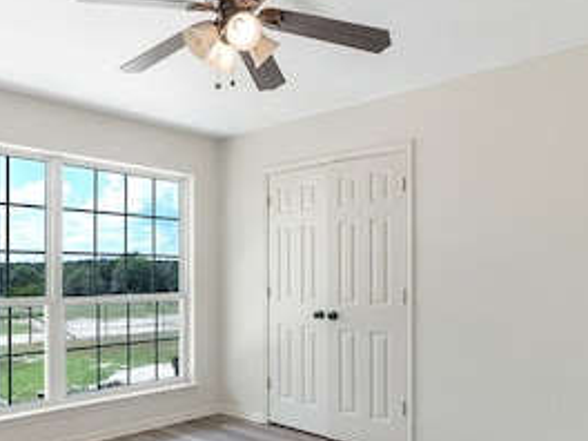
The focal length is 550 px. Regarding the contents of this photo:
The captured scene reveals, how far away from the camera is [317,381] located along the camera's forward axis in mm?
4233

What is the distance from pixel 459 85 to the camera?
368 centimetres

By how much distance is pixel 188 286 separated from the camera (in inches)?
189

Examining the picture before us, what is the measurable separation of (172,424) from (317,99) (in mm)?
2838

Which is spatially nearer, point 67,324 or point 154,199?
point 67,324

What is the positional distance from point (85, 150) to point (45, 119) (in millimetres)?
364

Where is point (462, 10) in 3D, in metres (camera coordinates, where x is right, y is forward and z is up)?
(0.77, 2.78, 0.98)

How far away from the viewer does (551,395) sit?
317cm

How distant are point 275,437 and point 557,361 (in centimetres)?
206

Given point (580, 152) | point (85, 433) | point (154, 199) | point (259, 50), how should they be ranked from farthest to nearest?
point (154, 199) > point (85, 433) > point (580, 152) > point (259, 50)

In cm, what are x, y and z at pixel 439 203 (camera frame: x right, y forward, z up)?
(93, 371, 9)

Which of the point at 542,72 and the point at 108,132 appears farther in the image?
the point at 108,132

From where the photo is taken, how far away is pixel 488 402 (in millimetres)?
3389

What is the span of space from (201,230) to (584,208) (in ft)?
9.77

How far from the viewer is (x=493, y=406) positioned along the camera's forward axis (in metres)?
3.37

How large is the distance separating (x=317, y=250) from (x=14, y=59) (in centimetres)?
247

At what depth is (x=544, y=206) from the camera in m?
3.31

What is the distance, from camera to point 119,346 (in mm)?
4332

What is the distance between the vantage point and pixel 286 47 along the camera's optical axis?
10.3 ft

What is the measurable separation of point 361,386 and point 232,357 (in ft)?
4.50

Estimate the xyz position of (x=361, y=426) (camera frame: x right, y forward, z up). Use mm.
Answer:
(470, 3938, -1518)

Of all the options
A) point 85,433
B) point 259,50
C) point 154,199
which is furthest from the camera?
point 154,199
